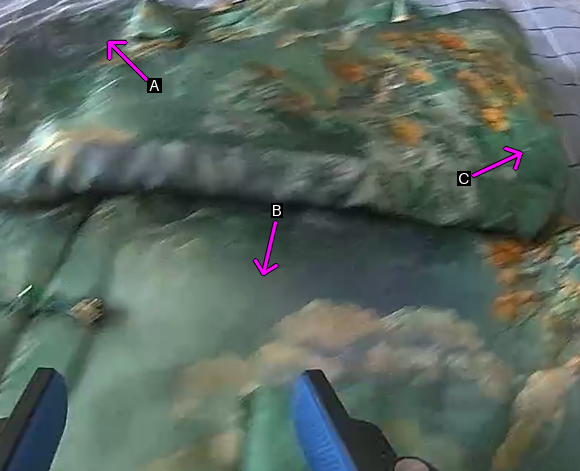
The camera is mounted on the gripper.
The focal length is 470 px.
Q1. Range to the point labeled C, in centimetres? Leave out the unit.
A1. 22.7

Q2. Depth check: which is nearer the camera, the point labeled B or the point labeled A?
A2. point labeled B

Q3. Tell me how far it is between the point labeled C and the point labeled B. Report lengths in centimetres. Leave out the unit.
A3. 15.4

